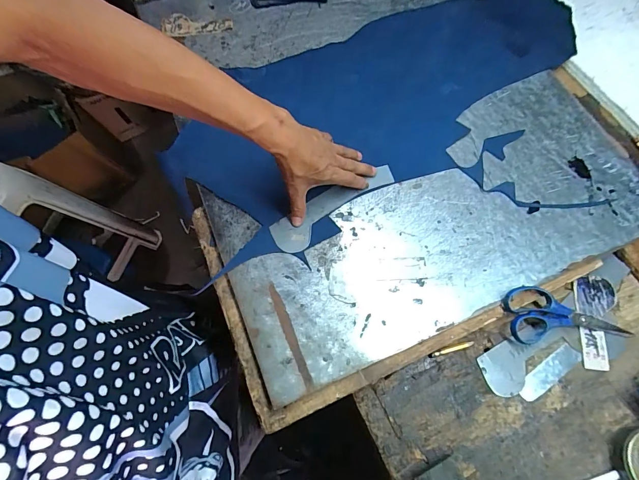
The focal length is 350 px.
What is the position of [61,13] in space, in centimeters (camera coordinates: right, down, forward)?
(-19.3, -16.9, 25.9)

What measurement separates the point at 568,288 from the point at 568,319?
0.053 metres

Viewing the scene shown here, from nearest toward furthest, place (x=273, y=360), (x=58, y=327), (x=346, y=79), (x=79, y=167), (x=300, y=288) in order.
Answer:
(x=58, y=327), (x=273, y=360), (x=300, y=288), (x=346, y=79), (x=79, y=167)

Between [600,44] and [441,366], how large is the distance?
2.047 ft

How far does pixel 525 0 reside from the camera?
2.097 feet

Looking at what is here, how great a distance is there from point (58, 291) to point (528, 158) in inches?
24.41

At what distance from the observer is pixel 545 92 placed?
0.583 metres

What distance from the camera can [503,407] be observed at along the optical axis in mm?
433

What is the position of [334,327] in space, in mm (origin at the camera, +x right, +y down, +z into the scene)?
(19, 111, 438)

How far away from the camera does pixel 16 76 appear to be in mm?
1334

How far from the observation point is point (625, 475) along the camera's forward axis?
0.399 meters

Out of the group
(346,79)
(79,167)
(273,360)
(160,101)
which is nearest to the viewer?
(160,101)

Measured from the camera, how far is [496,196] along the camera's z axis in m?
0.515

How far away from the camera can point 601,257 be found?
0.479 meters

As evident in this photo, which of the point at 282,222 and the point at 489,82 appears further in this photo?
the point at 489,82

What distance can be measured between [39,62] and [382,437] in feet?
1.651

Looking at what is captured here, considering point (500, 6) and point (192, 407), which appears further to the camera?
point (500, 6)

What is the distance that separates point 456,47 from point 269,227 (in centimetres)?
46.5

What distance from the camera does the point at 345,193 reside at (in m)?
0.515

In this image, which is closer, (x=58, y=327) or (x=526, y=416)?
(x=58, y=327)

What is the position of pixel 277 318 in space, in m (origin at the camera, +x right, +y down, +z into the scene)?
(-0.054, 0.100, 0.443)

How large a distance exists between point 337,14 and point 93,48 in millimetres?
522

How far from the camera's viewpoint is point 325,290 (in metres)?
0.460
